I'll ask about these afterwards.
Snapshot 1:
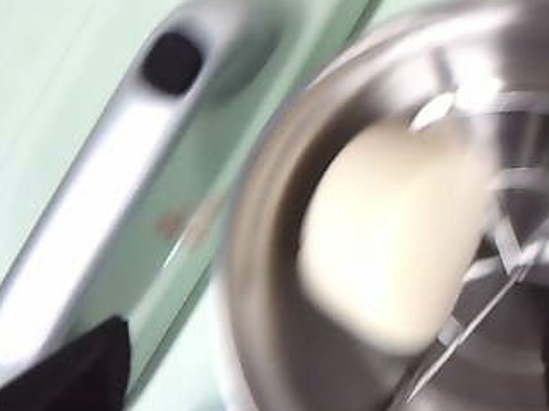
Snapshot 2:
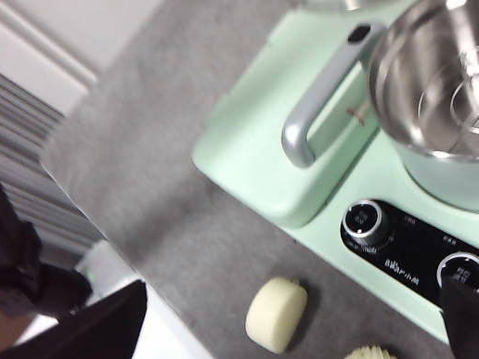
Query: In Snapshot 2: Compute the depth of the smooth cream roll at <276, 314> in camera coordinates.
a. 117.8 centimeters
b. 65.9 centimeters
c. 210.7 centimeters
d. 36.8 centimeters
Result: d
